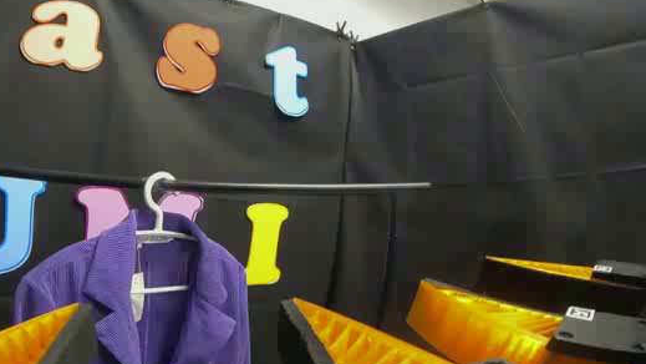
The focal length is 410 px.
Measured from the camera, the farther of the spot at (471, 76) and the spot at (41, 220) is the spot at (471, 76).
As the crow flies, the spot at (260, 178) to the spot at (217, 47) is 49.0 centimeters.
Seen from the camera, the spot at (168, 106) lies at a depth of 102.1 centimeters.
